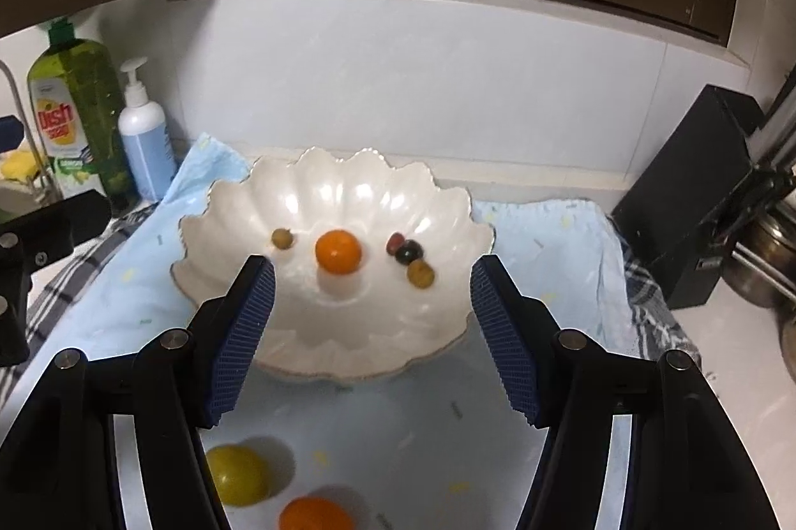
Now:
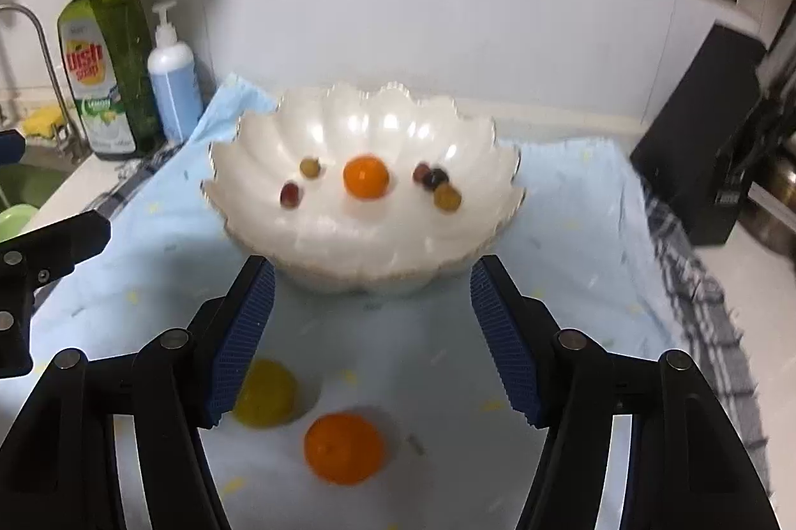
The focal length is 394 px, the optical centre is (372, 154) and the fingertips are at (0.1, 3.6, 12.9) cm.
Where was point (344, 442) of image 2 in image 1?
[315, 525]
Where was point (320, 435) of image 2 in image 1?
[293, 518]
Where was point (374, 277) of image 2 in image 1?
[345, 363]
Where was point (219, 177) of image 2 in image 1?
[191, 254]
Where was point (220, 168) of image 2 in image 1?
[192, 242]
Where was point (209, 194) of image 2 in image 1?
[179, 277]
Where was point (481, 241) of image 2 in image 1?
[455, 323]
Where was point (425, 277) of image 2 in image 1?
[396, 369]
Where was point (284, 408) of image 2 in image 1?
[258, 491]
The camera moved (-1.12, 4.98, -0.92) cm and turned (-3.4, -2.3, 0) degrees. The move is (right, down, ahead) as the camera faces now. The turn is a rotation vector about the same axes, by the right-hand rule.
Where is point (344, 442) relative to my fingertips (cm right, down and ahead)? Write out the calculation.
Same point in image 1: (315, 525)
Lens distortion: too large to triangulate
Estimated depth ≈ 17.0 cm
Right of the camera ≈ -1.5 cm
Down from the camera ≈ 15.5 cm
From the fingertips = (right, down, depth) - fingertips = (-1.5, 15.5, 17.0) - (0.1, 3.6, 12.9) = (-1.6, 11.9, 4.1) cm
Between the fingers? no
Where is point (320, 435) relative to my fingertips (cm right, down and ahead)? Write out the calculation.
Same point in image 1: (293, 518)
Lens distortion: too large to triangulate
Estimated depth ≈ 17.5 cm
Right of the camera ≈ -2.9 cm
Down from the camera ≈ 15.5 cm
From the fingertips = (right, down, depth) - fingertips = (-2.9, 15.5, 17.5) - (0.1, 3.6, 12.9) = (-3.0, 11.9, 4.6) cm
Between the fingers? no
